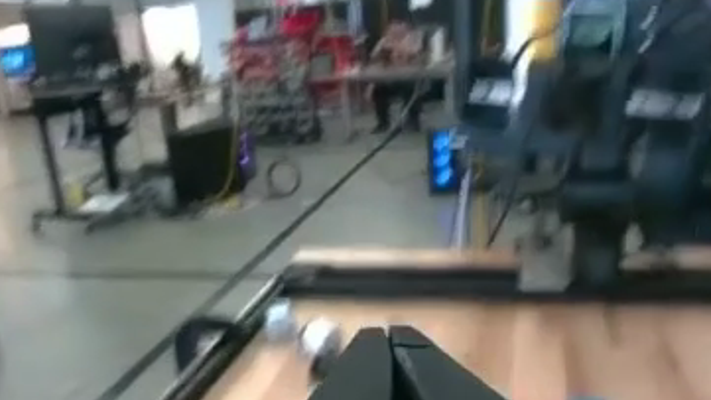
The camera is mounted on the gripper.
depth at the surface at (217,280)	2.98 m.
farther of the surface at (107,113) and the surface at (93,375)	The surface at (107,113).
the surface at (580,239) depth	0.70 m.
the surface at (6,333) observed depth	2.58 m.
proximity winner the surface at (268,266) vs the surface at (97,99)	The surface at (268,266).
